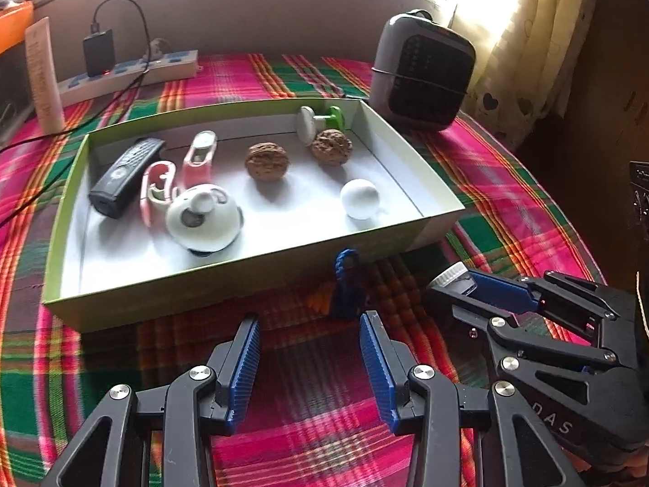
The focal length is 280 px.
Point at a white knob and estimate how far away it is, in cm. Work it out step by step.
Pixel: (359, 198)
Opposite edges: (355, 179), (366, 220)
Size in pixels = sqrt((366 - 355)^2 + (220 - 179)^2) = 42 px
Real size ≈ 2.7 cm
Depth = focal length * real size / size in pixels = 280 * 2.7 / 42 = 18.0 cm
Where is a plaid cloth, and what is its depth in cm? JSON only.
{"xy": [302, 462], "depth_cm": 9.6}
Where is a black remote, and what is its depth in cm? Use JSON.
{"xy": [124, 178], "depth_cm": 14.3}
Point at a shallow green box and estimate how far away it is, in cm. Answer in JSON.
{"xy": [238, 271], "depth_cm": 11.6}
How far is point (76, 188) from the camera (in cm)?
13.0
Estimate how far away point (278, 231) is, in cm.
16.8
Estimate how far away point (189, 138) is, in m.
0.198
